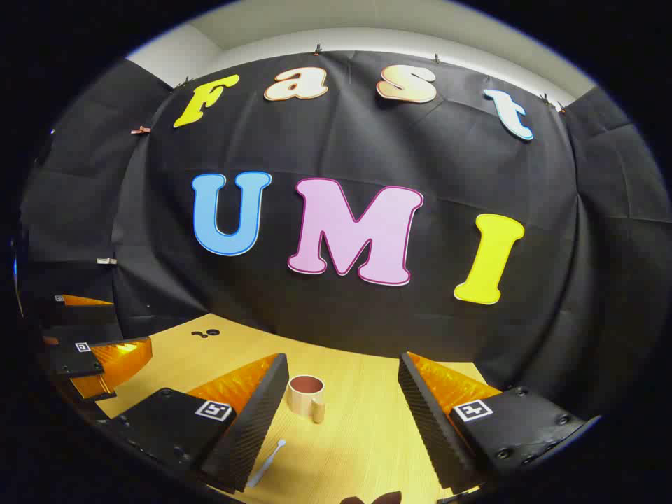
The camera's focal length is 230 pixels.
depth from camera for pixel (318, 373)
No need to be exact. Pixel (318, 373) appears at a camera distance of 23 in.
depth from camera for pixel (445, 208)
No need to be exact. Pixel (445, 208) appears at a camera distance of 23 in.
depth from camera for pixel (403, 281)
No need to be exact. Pixel (403, 281) appears at a camera distance of 24 in.
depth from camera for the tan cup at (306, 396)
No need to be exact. The tan cup at (306, 396) appears at a camera distance of 14 in.
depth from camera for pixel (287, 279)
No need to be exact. Pixel (287, 279) appears at a camera distance of 27 in.
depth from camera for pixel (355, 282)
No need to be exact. Pixel (355, 282) appears at a camera distance of 25 in.
